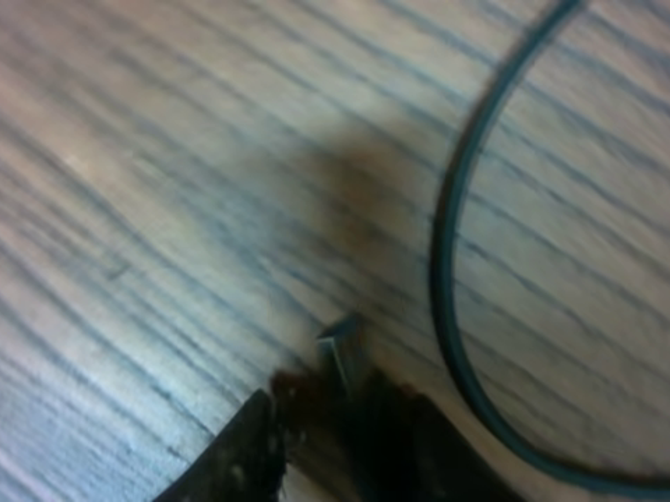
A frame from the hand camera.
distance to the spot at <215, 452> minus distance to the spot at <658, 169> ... -2.4 cm
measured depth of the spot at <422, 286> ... 9.6 cm
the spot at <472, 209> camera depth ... 9.4 cm
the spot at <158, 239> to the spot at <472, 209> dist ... 6.7 cm
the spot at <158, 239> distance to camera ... 9.8 cm
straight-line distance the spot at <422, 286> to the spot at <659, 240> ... 5.2 cm
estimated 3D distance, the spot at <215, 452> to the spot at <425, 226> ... 5.8 cm
